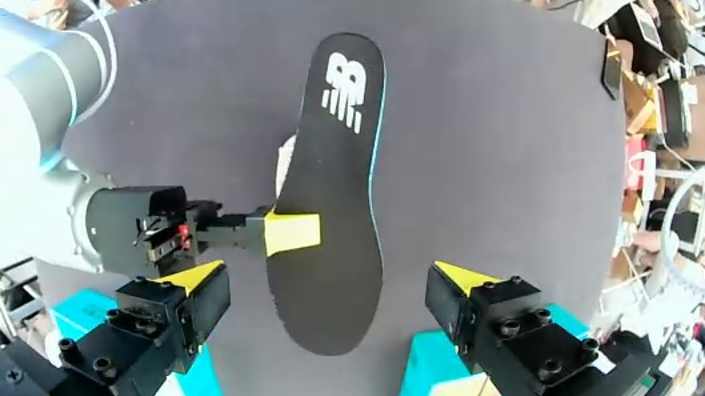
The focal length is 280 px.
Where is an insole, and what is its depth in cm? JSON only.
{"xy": [328, 195], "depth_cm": 19.6}
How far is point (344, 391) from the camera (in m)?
0.444
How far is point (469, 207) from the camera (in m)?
0.426
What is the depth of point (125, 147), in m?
0.432
